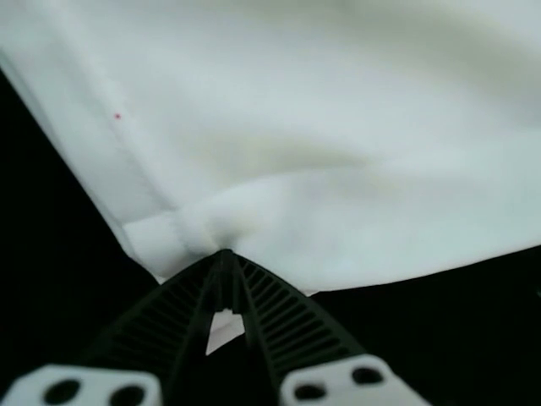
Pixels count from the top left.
Prompt: Distance of the white shirt at pixel (321, 144) relative to the point at (357, 372) (centimeters)?
Response: 7 centimeters

Prompt: Distance of the point at (301, 122) relative to the point at (330, 380) (centimeters)?
Response: 8 centimeters

Prompt: Which is at less depth: the point at (357, 372) or the white shirt at pixel (321, 144)?
Response: the point at (357, 372)

Prompt: Camera-to-point at (330, 380) range (centimeters)?
Response: 8 centimeters

Prompt: Using depth, how far is the point at (442, 112) from the point at (291, 341) (centimeters)?
Response: 9 centimeters

Prompt: Tell me the distance from the camera to the point at (450, 178). In centimeters, please.
Response: 14 centimeters

Prompt: Measured from the camera, is the point at (442, 112) farther than the point at (291, 341)?
Response: yes

